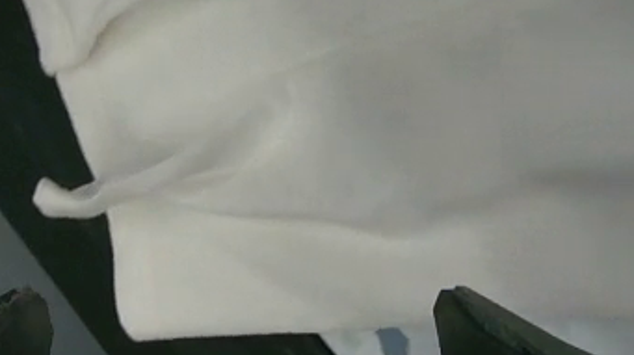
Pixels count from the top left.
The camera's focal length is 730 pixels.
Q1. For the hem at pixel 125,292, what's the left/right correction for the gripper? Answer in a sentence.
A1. That's 4.9 centimeters left.

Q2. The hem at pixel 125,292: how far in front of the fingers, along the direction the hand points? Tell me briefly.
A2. 8.4 centimeters.

